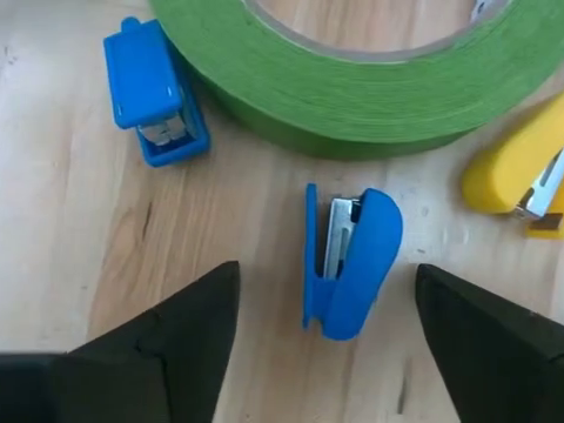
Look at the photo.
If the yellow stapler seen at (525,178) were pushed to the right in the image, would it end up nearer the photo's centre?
no
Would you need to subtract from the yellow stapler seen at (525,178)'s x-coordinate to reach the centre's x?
yes
